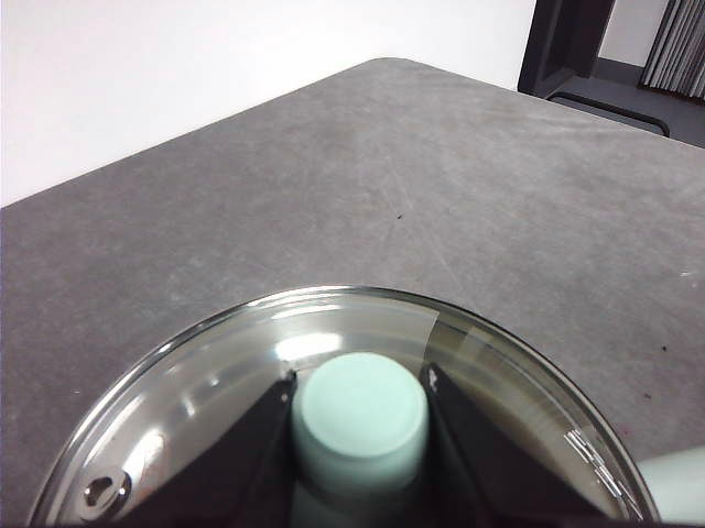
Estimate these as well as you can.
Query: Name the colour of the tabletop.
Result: Grey
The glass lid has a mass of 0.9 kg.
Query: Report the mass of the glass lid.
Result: The glass lid has a mass of 0.9 kg.
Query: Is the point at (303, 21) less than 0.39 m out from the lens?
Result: No
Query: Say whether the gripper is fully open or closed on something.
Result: Closed on the lid's knob
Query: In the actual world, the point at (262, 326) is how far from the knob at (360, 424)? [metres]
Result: 0.081
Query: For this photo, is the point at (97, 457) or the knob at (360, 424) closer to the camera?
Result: knob at (360, 424)
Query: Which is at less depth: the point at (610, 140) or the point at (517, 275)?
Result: point at (517, 275)
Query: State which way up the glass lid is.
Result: Upright, knob facing up
